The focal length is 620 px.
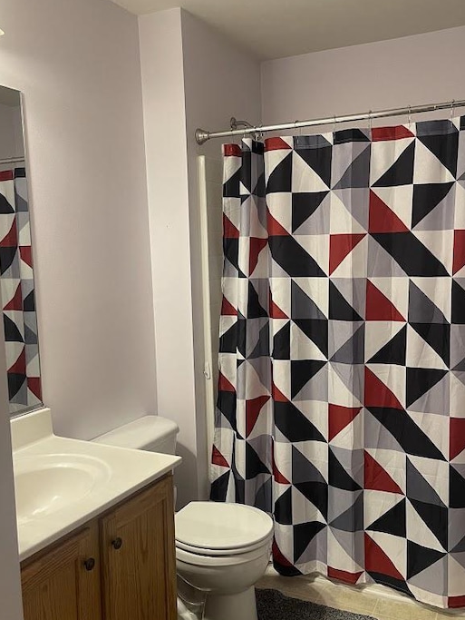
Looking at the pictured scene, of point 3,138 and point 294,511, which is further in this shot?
point 294,511

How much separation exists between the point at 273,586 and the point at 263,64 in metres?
2.67

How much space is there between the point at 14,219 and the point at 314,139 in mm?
1234

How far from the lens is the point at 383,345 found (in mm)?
2530

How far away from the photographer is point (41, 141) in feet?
7.46

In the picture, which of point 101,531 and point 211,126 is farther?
point 211,126

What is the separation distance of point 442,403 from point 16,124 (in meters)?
1.88

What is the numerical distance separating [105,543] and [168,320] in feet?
4.31

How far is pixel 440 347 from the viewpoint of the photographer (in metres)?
2.41

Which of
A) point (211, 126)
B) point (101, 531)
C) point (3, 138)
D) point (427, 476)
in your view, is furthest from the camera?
point (211, 126)

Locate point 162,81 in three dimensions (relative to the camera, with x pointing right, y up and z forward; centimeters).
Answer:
(-31, 100, 275)

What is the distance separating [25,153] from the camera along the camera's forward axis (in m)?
2.21

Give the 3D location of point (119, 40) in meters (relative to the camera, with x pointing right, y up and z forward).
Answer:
(-0.48, 1.14, 2.65)

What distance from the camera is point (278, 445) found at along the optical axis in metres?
2.74

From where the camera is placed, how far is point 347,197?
2528mm

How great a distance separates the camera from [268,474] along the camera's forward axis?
291 centimetres

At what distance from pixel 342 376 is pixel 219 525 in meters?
0.77

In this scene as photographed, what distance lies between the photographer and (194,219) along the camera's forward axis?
9.22 ft

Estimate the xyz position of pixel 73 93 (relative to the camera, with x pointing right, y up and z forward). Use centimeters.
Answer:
(-61, 83, 241)

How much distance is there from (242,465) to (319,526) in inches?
17.0

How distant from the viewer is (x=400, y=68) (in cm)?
314

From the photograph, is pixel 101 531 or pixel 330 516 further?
pixel 330 516

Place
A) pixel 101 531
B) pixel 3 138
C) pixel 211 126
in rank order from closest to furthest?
pixel 101 531
pixel 3 138
pixel 211 126
